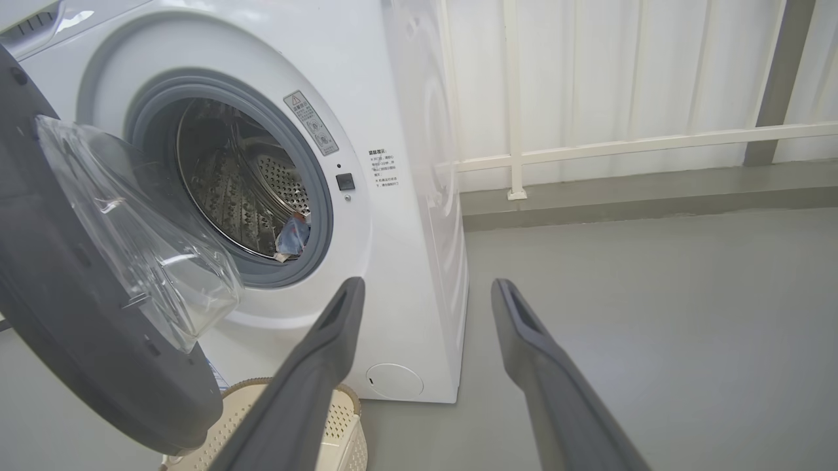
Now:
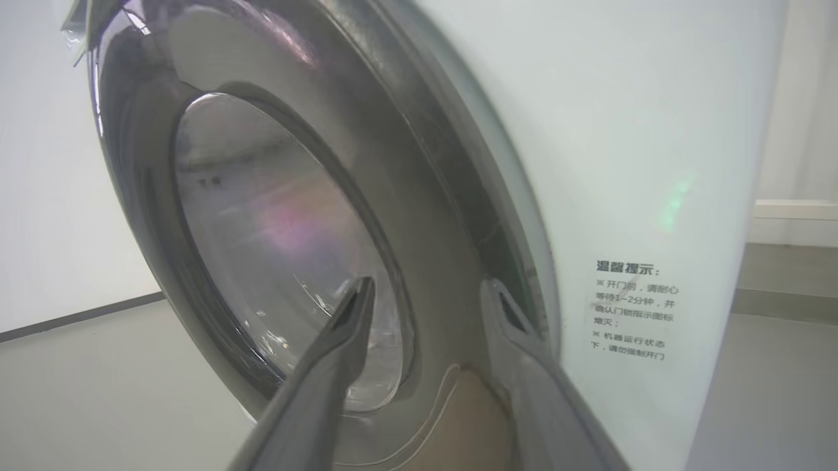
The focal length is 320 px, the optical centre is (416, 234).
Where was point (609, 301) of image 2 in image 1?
[376, 166]
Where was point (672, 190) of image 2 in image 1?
[381, 122]
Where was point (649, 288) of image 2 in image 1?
[385, 157]
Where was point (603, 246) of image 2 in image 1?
[369, 145]
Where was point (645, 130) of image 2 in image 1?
[369, 104]
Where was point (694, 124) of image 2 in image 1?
[380, 102]
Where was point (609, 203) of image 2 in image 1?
[366, 129]
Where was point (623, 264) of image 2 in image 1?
[376, 150]
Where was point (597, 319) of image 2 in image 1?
[375, 174]
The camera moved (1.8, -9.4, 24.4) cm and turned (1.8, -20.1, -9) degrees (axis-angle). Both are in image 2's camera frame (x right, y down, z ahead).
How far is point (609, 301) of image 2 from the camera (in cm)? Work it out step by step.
Match in image 1: (376, 166)
Lens distortion: small
Without the rotation = (376, 166) rotated by (-1.8, 20.1, 9) degrees = (500, 178)
Shift in y = 178 - 301 = -123 px
Pixels from centre = 178 - 234 = -56 px
Depth = (focal length × move down - pixels from centre × move ahead) / shift = (320 × (-9.4) - (-56) × 24.4) / (-123) = (-3008 - (-1366.4)) / (-123) = -1641.6 / (-123) = 13.3 cm
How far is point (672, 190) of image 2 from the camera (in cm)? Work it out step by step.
Match in image 1: (381, 122)
Lens distortion: small
Without the rotation = (381, 122) rotated by (-1.8, 20.1, 9) degrees = (512, 135)
Shift in x = 512 - 672 = -160 px
Pixels from centre = 512 - 416 = 96 px
Depth = (focal length × move right - pixels from centre × move ahead) / shift = (320 × 1.8 - 96 × 24.4) / (-160) = (576 - 2342.4) / (-160) = -1766.4 / (-160) = 11.0 cm
